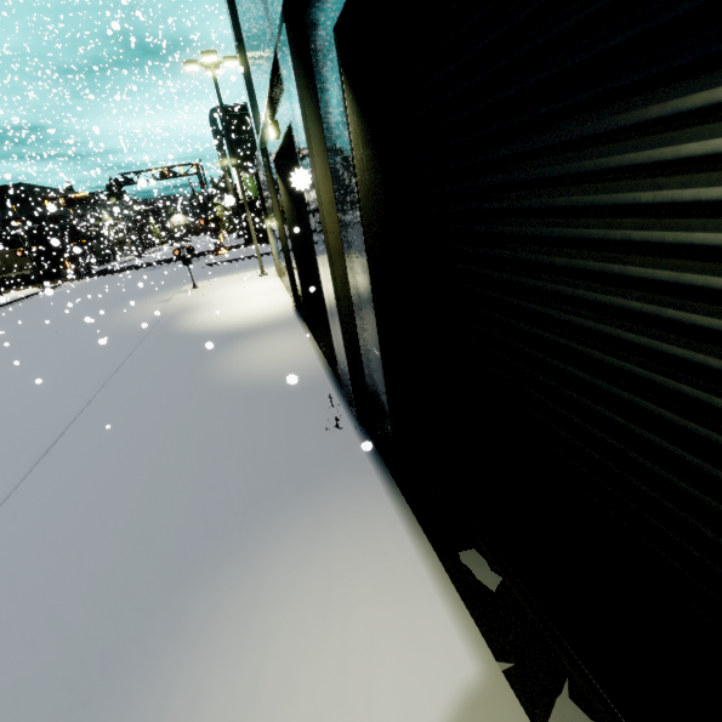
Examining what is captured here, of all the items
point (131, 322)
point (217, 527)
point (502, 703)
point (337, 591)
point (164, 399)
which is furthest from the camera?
point (131, 322)

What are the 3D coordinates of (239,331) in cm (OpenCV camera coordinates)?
(-363, -86, 1142)

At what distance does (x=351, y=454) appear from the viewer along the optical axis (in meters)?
5.05

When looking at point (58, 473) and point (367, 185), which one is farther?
point (58, 473)

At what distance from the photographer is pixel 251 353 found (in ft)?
30.9

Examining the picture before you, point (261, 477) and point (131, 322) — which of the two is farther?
point (131, 322)

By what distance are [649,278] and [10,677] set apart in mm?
5011

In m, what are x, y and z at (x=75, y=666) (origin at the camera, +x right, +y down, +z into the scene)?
(-2.26, 2.42, 3.05)

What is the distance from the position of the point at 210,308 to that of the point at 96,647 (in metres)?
13.4

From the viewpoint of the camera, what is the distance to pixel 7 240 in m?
44.5

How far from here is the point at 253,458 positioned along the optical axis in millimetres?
5322

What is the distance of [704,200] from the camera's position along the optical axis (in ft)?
4.13

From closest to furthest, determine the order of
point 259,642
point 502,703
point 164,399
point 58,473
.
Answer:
1. point 502,703
2. point 259,642
3. point 58,473
4. point 164,399

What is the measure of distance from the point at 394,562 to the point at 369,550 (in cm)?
28

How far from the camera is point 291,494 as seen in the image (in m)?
4.52

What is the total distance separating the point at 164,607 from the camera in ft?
11.2

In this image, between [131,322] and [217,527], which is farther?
[131,322]

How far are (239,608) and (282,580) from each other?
40 centimetres

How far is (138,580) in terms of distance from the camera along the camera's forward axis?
3.72m

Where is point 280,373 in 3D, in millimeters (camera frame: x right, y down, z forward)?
(-1676, 253, 7983)

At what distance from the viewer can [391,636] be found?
2923 millimetres

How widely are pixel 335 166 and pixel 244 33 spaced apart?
8.59 m

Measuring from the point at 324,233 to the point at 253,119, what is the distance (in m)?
8.62
